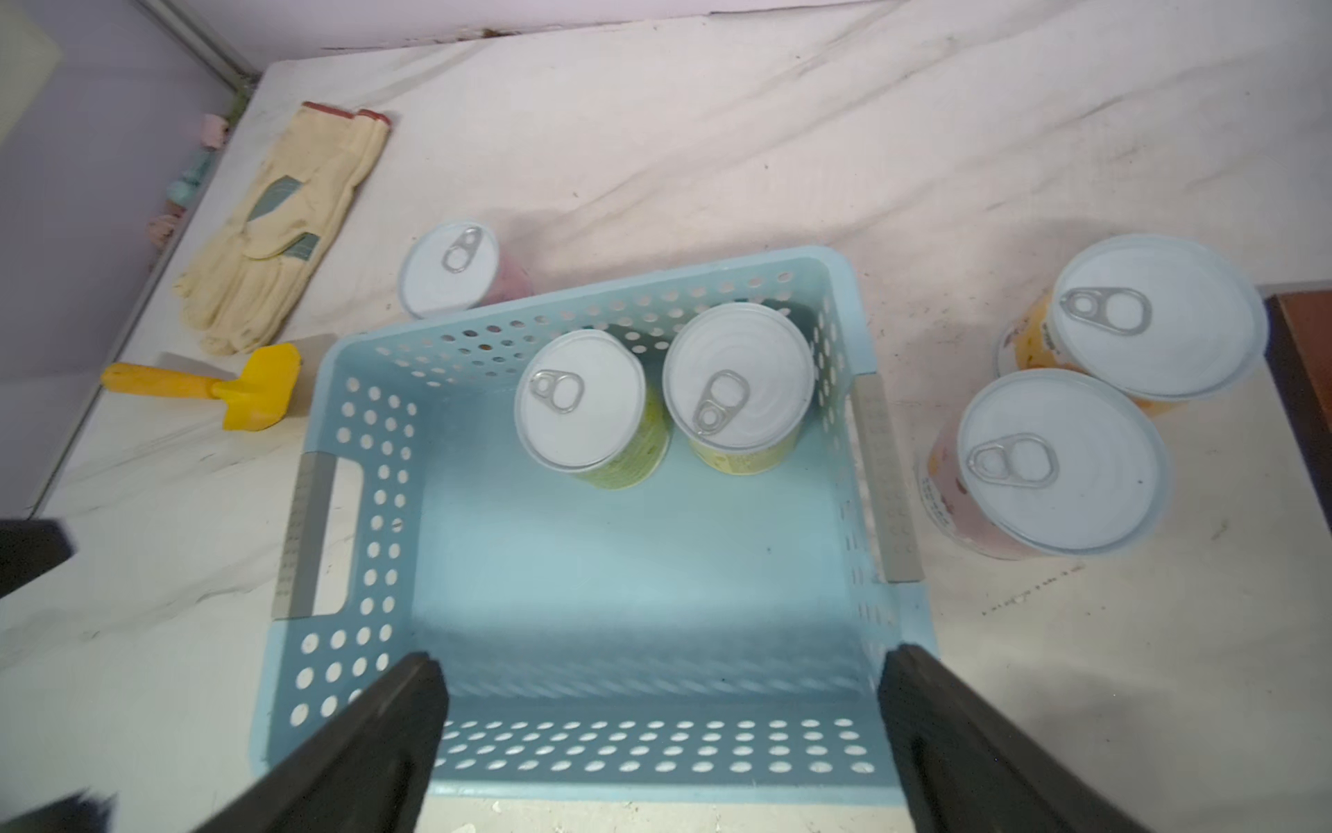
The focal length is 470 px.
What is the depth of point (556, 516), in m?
0.30
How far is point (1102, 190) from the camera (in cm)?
28.6
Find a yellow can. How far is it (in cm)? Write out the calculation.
Position in the image: (1149, 316)
Opposite edges: (1119, 389), (1160, 236)
Apparent size = √((1160 - 1119)² + (389 - 236)²) = 158 px
True size ≈ 7.3 cm
Distance from the camera = focal length × true size / apparent size = 470 × 7.3 / 158 = 21.7 cm
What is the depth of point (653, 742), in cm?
21.1
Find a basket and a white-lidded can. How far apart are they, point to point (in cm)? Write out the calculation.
Basket: at (659, 632), depth ≈ 26.6 cm
White-lidded can: at (590, 414), depth ≈ 24.9 cm
Gap in the image plane ≈ 12.2 cm
Depth gap = 26.6 - 24.9 = 1.7 cm
Total distance = √(gap in the image plane² + depth gap²) = √(12.2² + 1.7²) = 12.3 cm
